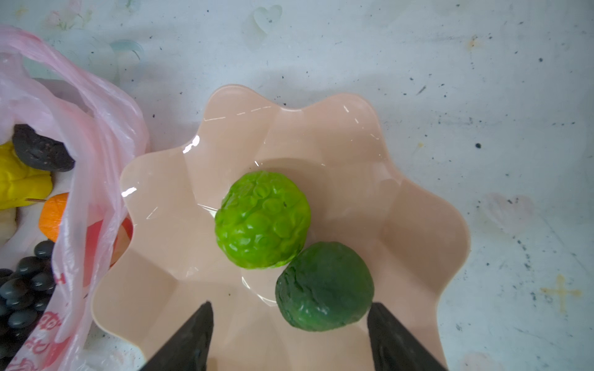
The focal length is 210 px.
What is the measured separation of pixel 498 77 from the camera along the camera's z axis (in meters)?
0.188

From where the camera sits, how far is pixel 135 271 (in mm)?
171

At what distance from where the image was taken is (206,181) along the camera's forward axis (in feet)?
0.627

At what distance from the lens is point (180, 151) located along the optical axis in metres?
0.175

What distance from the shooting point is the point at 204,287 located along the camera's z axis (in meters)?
0.199

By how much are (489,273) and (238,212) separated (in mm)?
208

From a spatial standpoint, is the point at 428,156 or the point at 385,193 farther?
the point at 428,156

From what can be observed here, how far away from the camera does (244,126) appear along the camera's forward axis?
0.171 metres

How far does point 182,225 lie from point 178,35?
8.72 inches

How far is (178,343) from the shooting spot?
6.9 cm

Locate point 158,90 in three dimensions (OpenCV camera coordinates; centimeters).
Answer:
(-15.9, -12.0, 25.0)

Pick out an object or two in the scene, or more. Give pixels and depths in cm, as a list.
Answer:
- peach dish [179, 180]: 18.2 cm

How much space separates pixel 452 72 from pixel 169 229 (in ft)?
0.965

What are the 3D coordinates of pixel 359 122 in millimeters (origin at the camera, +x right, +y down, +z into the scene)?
(48, -48, 145)

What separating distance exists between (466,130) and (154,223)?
0.941 ft

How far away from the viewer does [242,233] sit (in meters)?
0.131

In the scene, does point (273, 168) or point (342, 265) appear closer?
point (342, 265)

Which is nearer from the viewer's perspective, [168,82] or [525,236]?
[525,236]
